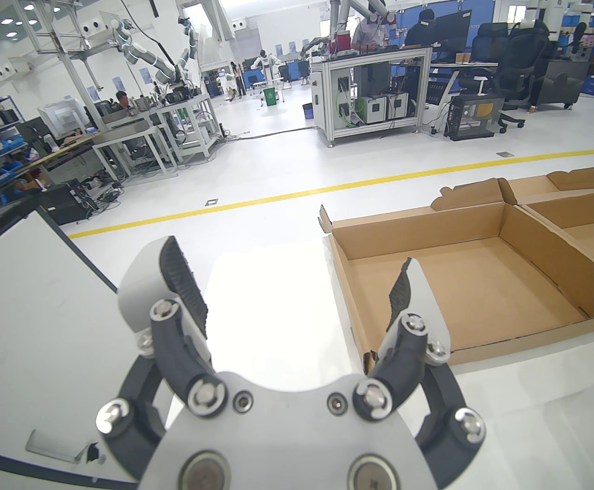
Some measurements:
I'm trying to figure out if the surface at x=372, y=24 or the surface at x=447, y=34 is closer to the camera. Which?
surface at x=447, y=34
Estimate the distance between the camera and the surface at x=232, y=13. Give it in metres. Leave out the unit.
4.73
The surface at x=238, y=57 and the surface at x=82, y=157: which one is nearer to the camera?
surface at x=82, y=157
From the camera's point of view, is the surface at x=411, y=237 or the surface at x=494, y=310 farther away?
surface at x=411, y=237
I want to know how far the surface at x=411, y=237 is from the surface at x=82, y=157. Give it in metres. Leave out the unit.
4.14
